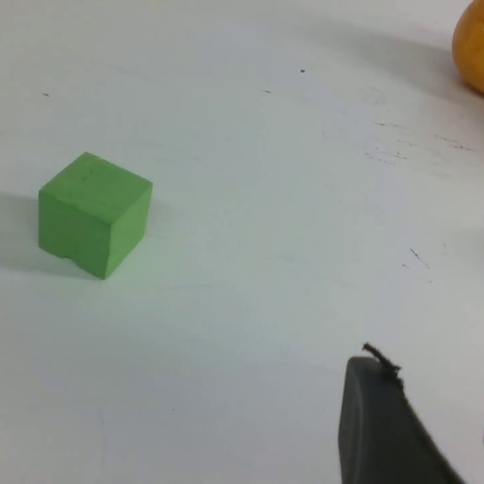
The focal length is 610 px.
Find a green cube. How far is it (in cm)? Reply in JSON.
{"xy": [95, 214], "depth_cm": 24.5}
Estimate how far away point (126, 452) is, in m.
0.22
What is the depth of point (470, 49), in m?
0.45
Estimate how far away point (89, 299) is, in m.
0.26
